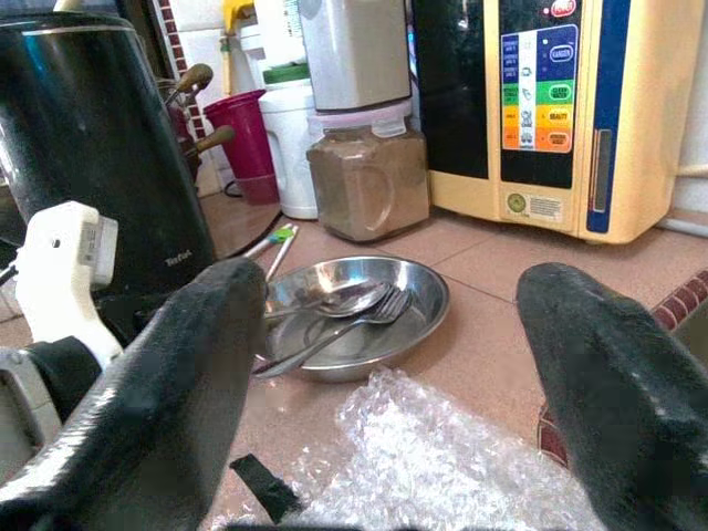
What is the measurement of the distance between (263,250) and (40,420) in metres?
0.354

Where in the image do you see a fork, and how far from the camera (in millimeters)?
(365, 316), 361 millimeters

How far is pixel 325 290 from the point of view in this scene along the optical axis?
0.398 metres

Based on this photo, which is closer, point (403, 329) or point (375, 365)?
point (375, 365)

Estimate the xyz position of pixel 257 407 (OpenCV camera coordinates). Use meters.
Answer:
(-0.062, 0.097, 0.292)

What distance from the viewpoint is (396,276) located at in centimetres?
39.6

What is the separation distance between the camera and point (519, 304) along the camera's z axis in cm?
10.0

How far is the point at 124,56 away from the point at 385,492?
38.5cm

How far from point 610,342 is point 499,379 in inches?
9.15

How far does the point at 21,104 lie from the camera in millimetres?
337

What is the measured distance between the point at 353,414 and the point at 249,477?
7.6cm

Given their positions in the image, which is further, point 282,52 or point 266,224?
point 266,224

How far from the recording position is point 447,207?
20.10 inches

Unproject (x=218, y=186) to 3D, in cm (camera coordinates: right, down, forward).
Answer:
(-24.8, -13.9, 82.3)

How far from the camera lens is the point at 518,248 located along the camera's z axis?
44.3 cm

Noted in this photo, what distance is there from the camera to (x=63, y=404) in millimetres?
199

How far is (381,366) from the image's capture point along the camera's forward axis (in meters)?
0.290

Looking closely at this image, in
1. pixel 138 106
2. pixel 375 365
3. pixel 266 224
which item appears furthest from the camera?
pixel 266 224
